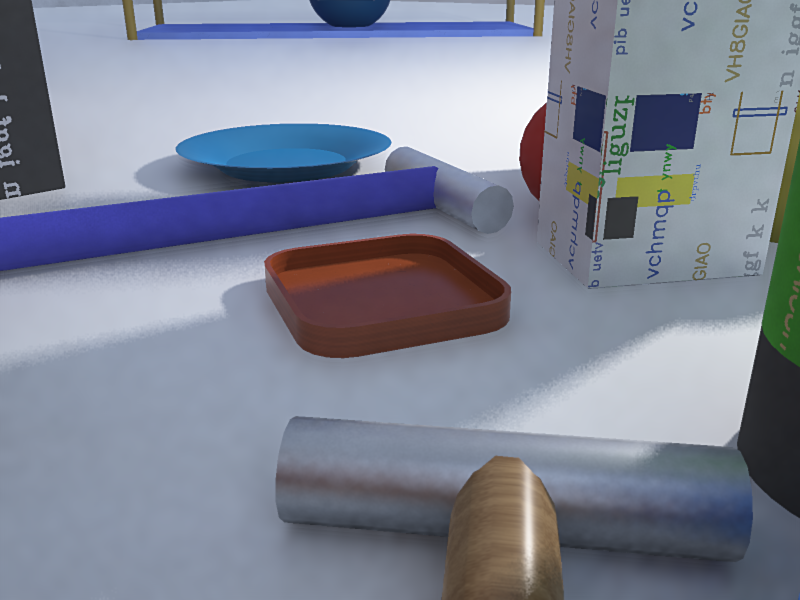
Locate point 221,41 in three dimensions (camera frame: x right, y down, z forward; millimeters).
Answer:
(-367, -532, 1557)

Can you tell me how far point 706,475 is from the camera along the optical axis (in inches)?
6.84

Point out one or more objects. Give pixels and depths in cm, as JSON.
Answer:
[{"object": "plate", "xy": [284, 150], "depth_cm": 58.7}]

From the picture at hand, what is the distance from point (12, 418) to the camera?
24.3 cm

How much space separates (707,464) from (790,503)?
4.2cm

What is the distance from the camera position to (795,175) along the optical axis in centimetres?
19.2

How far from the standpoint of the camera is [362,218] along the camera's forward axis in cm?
43.2

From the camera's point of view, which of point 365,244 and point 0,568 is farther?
point 365,244

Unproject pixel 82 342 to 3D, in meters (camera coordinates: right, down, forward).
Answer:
(-0.123, 0.016, 0.292)

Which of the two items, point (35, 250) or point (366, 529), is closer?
point (366, 529)

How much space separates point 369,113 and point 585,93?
46.2 centimetres

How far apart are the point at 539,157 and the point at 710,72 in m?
0.115

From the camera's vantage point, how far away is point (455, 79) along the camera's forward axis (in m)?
1.002

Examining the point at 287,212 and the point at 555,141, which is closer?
the point at 555,141

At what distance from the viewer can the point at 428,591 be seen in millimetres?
175

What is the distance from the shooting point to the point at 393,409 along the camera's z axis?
0.247m

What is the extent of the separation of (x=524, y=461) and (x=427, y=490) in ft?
0.078

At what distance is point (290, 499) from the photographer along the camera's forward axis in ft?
0.601
